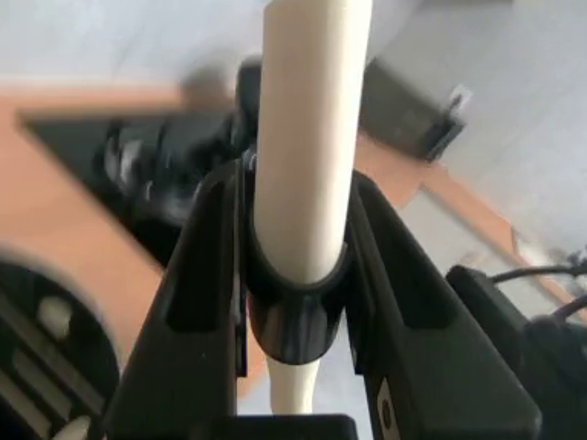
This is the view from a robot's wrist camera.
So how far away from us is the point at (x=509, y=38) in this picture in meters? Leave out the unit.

1.80

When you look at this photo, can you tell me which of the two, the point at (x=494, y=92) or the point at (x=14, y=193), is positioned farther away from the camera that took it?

point at (x=494, y=92)

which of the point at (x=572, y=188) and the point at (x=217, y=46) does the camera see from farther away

point at (x=572, y=188)

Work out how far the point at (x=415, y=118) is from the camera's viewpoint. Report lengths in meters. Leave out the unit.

1.73

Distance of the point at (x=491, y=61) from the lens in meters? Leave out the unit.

1.83

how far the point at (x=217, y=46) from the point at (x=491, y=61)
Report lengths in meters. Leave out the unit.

1.19

